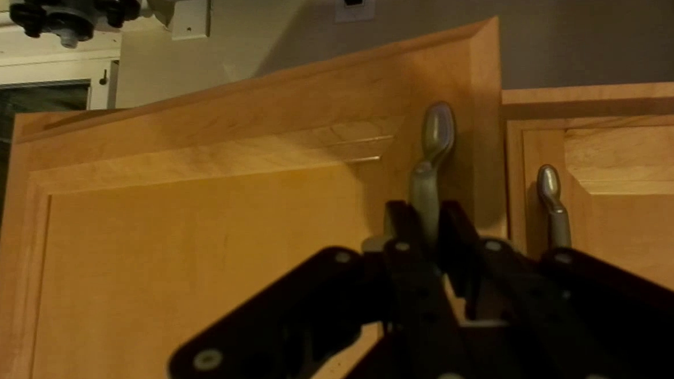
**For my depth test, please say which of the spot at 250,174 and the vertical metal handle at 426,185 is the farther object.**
the spot at 250,174

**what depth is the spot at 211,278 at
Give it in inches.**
about 11.2 in

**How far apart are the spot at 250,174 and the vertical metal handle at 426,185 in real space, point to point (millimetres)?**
about 147 mm

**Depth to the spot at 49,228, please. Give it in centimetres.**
about 37.8 cm

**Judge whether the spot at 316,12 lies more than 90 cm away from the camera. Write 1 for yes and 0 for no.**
0

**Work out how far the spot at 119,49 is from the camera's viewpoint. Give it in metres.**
about 0.833 m

